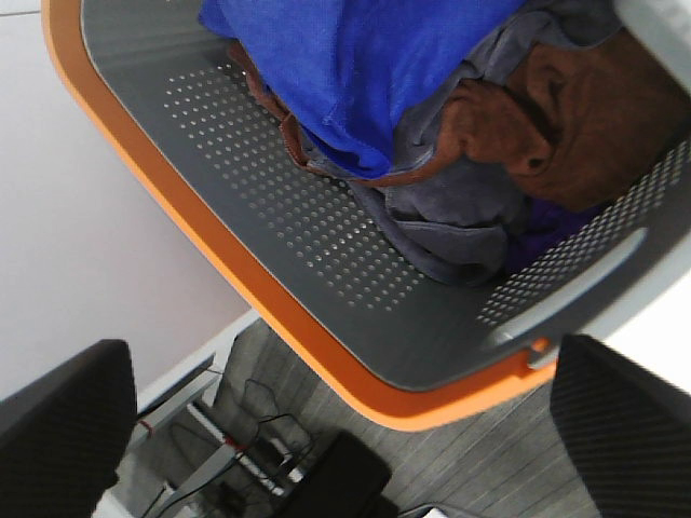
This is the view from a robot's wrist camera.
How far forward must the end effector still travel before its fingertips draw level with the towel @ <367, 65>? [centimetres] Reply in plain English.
Looking down the gripper's axis, the fingertips are behind the towel @ <367, 65> by 27.3cm.
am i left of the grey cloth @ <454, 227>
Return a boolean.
true
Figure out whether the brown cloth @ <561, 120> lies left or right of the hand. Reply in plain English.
For alignment with the brown cloth @ <561, 120>, the direction of travel is right.
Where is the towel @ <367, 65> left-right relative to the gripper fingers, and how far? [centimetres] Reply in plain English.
The lateral shift required before the jaws line up with the towel @ <367, 65> is 2.0cm to the right.
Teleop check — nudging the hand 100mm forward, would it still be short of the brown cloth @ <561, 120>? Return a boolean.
true
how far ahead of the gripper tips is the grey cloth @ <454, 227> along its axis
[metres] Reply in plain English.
Counting only the direction the gripper points, the grey cloth @ <454, 227> is ahead of the jaw tips by 0.250m.
